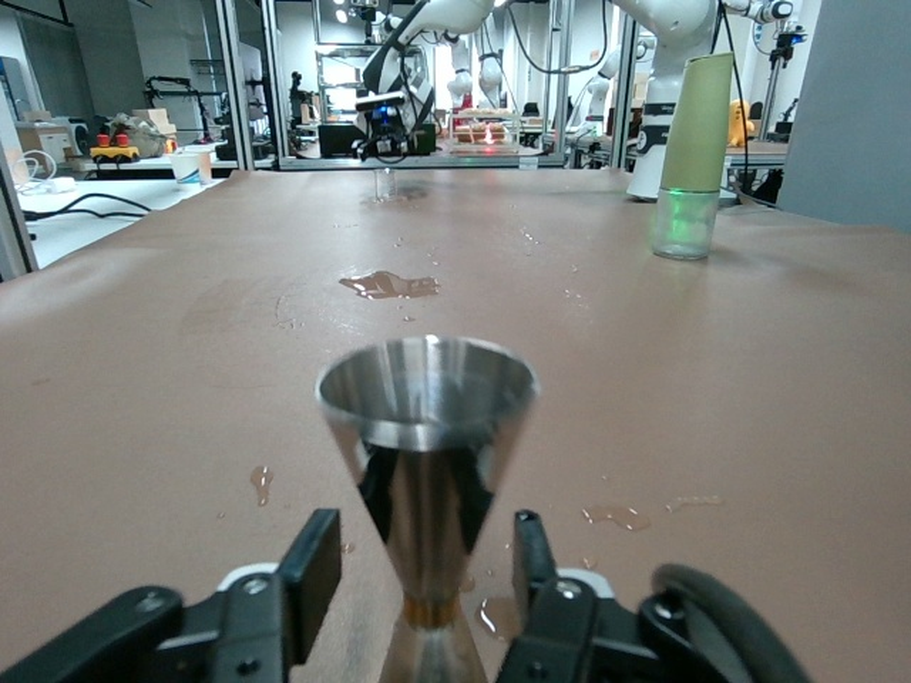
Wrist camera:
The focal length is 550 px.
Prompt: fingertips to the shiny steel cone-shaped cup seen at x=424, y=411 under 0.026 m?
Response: nope

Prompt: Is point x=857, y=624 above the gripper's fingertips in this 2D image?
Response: nope

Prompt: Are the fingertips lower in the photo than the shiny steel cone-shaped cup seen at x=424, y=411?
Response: yep

